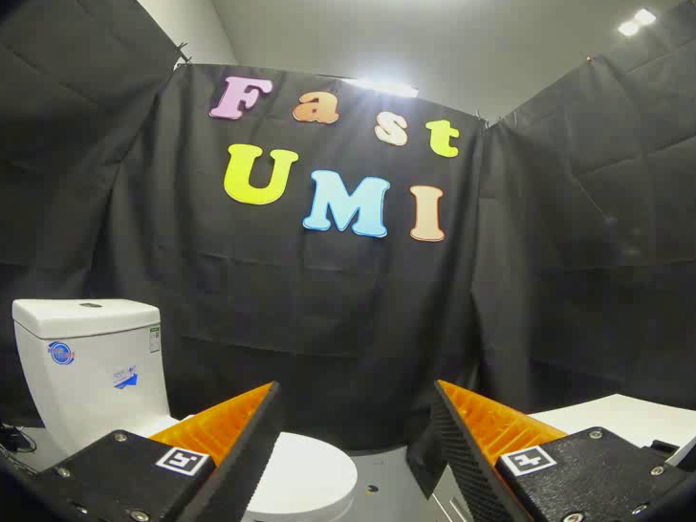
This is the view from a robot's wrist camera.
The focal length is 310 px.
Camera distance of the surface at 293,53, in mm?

Roughly 2437 millimeters

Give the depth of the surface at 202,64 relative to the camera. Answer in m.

Roughly 1.267 meters

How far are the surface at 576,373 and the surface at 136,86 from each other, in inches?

Roughly 88.7 inches

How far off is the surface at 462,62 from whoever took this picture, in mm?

Roughly 2069 millimeters

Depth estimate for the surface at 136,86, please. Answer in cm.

Roughly 99.1 centimeters

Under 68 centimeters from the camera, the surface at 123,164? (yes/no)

No

